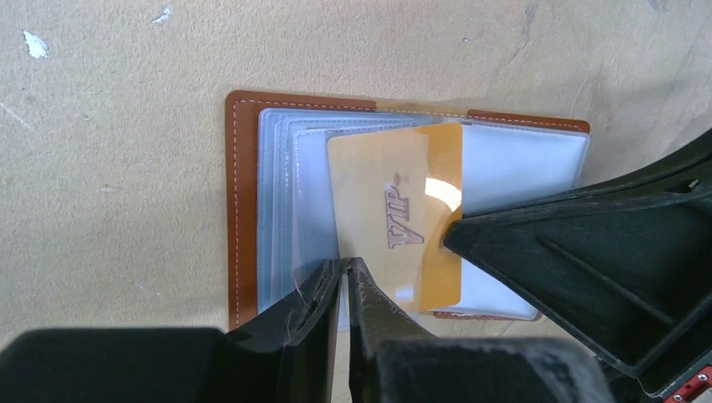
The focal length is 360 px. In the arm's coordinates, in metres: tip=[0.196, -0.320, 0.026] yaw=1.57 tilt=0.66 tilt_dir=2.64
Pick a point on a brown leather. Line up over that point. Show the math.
Brown leather: at (245, 102)
Going straight down, the gripper lands at: (331, 251)
Gap right in the picture ~ -0.033 m
Gap up in the picture ~ 0.064 m
Picture right, in the arm's axes = (cos(yaw), sin(yaw)) = (cos(1.57), sin(1.57)) = (0.001, 1.000)
Picture up, in the arm's axes = (-sin(yaw), cos(yaw)) = (-1.000, 0.001)
Move = gap right * picture right + gap up * picture up = -0.033 * (0.001, 1.000) + 0.064 * (-1.000, 0.001) = (-0.064, -0.033) m
Goal = tip + move = (0.196, -0.320) + (-0.064, -0.033) = (0.132, -0.353) m
Distance to move = sqrt((-0.064)**2 + (-0.033)**2) = 0.072 m
Lined up before the move (within 0.02 m)? 0.072 >= 0.02, so no
